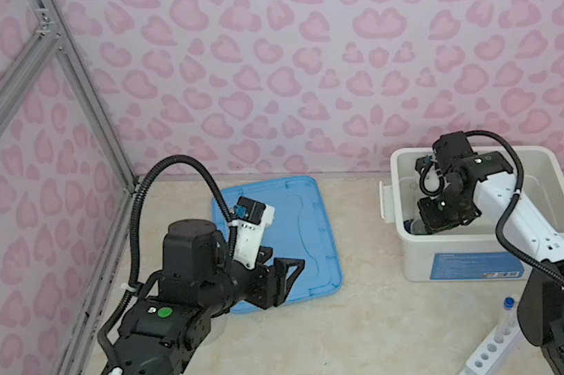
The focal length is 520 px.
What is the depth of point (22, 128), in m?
0.894
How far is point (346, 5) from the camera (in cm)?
95.6
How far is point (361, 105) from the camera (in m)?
1.118
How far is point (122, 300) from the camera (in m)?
0.622
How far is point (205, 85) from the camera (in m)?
1.074
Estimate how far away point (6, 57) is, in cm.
84.6
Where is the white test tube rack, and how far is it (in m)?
(478, 367), 0.877 m
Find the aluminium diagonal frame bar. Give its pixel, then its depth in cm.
(43, 43), 89.5 cm
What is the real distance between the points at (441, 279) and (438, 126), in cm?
35.7
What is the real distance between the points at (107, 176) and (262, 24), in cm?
52.2
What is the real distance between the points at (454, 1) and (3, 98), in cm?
77.0
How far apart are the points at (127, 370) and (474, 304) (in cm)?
67.9
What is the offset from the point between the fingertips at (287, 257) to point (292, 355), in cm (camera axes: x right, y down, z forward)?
-0.8, 18.9, 14.0
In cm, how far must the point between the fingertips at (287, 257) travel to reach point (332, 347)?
24.4
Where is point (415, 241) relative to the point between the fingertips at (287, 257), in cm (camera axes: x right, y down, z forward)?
21.3, -2.1, 12.0
